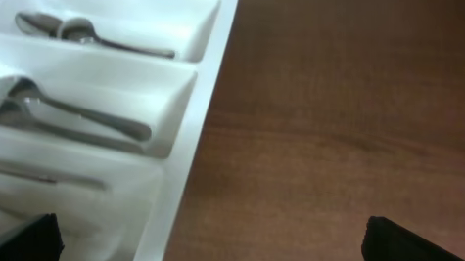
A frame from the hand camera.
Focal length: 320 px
forward distance from the jaw tips along the tool axis to the silver utensil at (12, 86):
23.8 centimeters
tool-frame move to the metal spoon at (75, 31):
15.7 centimeters to the left, 0.7 centimeters up and 30.3 centimeters forward
L/R offset from the jaws to the silver utensil at (12, 86):
20.6 centimeters to the left
